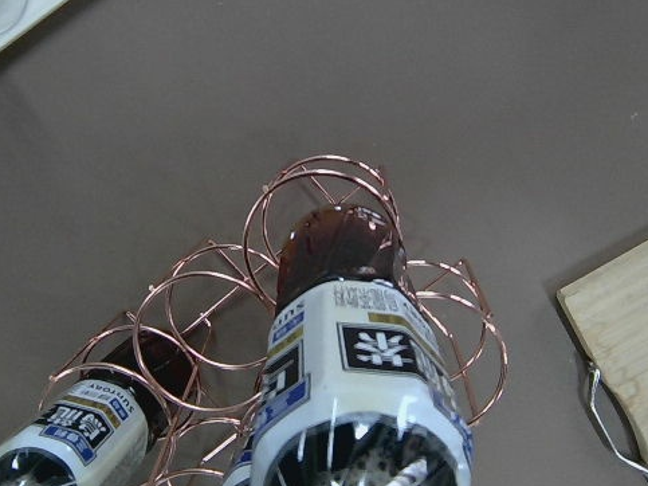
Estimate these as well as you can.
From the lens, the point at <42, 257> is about 462 millimeters away.
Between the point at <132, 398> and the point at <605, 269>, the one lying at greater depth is the point at <605, 269>.
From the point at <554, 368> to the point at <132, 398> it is 321 millimeters.
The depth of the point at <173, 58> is 434 millimeters.
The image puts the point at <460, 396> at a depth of 500 millimeters.
